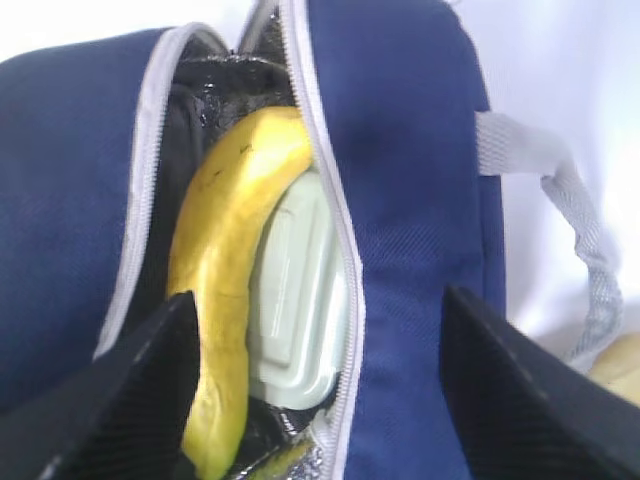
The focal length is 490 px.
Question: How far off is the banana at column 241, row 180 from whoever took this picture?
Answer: about 0.228 m

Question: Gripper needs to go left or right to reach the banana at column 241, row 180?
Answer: left

